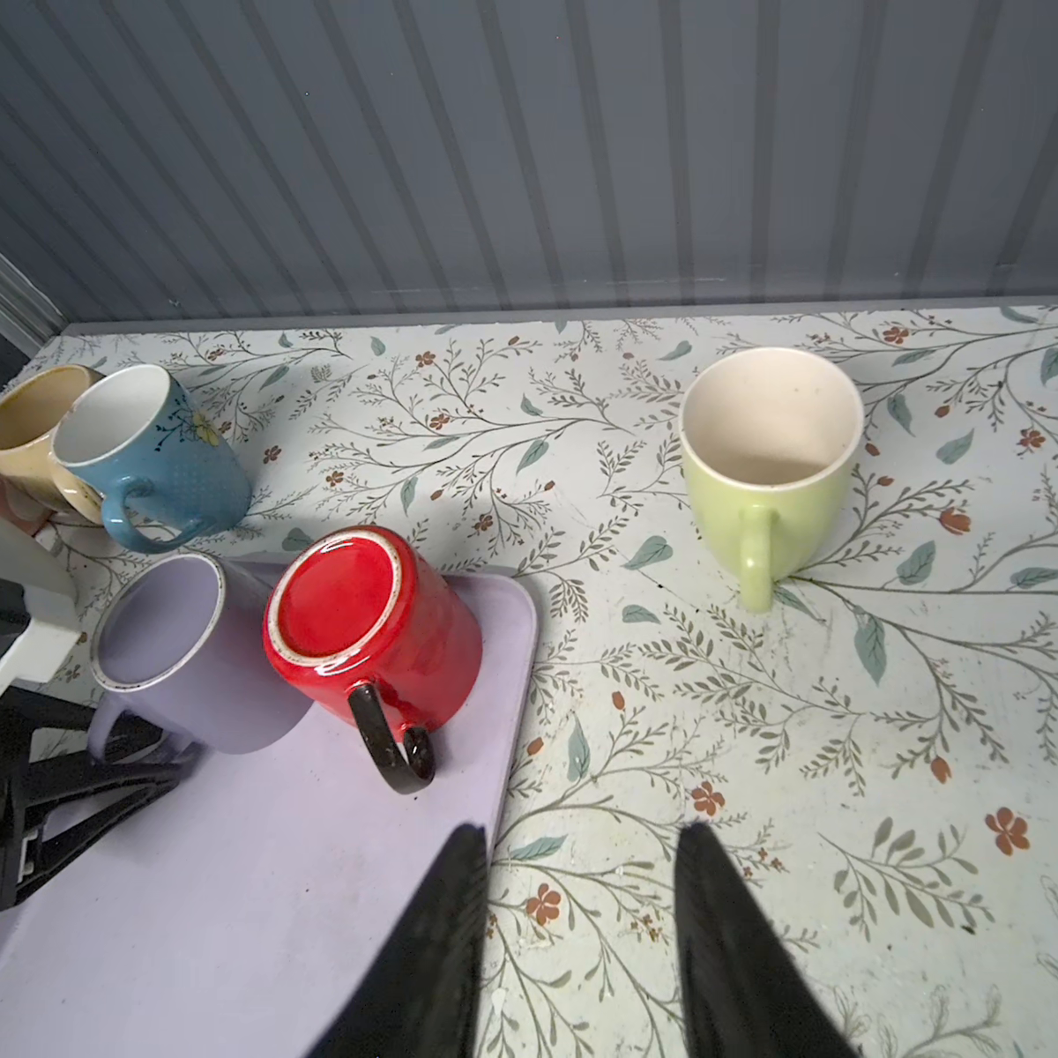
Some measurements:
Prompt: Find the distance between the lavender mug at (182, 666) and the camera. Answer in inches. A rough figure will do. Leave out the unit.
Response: 12

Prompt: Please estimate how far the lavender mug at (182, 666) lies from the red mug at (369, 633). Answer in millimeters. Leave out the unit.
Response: 104

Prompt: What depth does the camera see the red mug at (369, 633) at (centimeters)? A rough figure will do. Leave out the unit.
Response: 27

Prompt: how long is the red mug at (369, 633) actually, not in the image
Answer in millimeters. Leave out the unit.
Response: 113

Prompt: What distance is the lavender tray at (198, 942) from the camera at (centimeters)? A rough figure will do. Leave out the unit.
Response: 30

